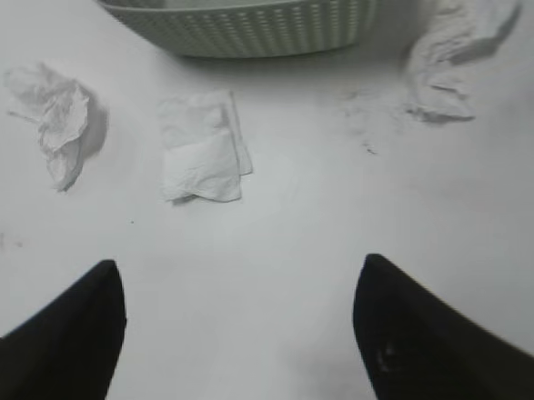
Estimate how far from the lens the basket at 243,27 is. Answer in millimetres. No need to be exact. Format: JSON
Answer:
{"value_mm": 285}
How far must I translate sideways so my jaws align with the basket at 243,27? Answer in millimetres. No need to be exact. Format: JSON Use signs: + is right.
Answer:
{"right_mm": 6}
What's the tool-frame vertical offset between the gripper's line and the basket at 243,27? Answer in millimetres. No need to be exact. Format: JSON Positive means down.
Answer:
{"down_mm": -56}
